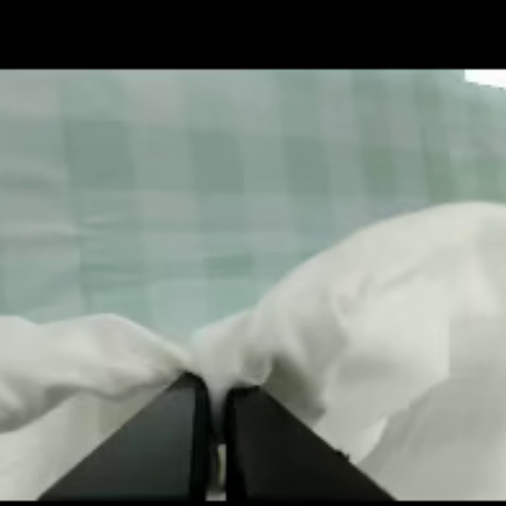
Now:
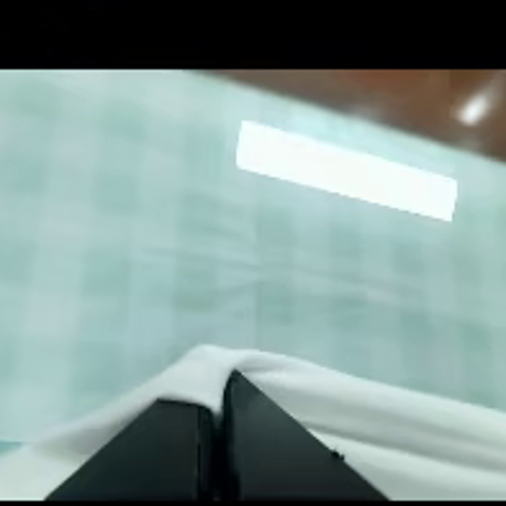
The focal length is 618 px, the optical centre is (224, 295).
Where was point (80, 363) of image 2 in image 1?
out of view
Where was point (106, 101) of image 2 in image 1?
out of view
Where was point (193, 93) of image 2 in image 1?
out of view
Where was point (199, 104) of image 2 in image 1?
out of view
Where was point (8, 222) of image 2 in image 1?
out of view
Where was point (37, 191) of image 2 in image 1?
out of view
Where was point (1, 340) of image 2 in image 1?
out of view
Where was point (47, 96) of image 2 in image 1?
out of view
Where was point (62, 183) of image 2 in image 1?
out of view
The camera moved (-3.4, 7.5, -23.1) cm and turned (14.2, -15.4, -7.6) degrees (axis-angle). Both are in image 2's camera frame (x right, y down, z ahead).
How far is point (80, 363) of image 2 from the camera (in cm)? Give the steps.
Match in image 1: out of view, so can't triangulate
Depth: about 46.3 cm
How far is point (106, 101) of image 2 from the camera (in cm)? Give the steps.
Match in image 1: out of view, so can't triangulate
Depth: about 53.7 cm
